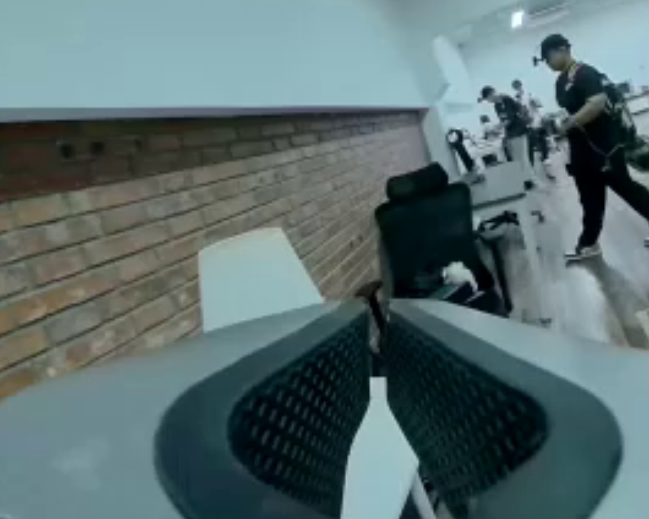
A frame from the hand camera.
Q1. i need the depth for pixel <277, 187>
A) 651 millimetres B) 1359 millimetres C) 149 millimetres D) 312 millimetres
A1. B

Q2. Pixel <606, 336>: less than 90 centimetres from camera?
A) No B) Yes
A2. A

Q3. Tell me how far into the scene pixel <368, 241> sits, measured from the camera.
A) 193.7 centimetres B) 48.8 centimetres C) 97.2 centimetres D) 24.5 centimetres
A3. A

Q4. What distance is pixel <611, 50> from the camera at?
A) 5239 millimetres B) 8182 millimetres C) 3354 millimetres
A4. C

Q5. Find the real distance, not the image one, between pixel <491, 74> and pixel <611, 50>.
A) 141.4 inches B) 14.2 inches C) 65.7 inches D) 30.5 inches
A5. C

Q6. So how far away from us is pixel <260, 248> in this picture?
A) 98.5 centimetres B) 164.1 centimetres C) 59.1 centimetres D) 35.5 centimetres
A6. C

